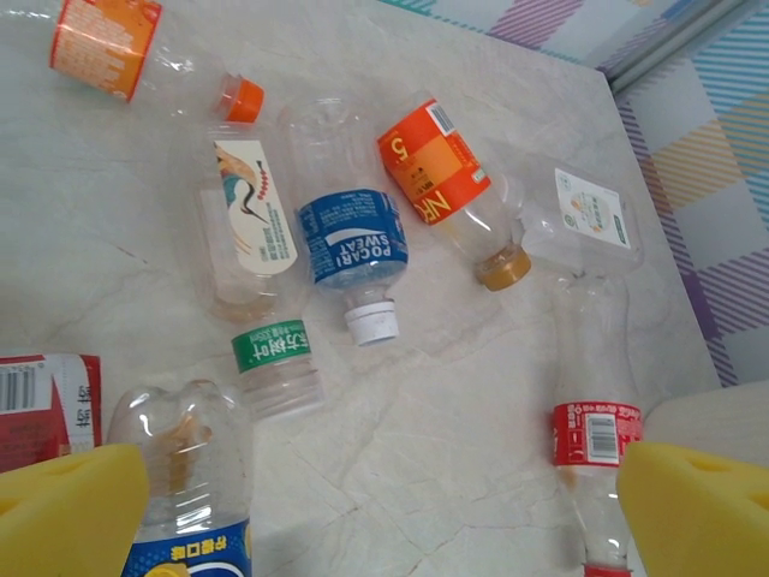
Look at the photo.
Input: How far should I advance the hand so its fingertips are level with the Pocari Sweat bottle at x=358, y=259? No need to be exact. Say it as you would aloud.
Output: nineteen centimetres
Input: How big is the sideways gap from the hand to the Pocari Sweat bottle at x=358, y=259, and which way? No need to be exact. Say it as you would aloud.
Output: left by one centimetre
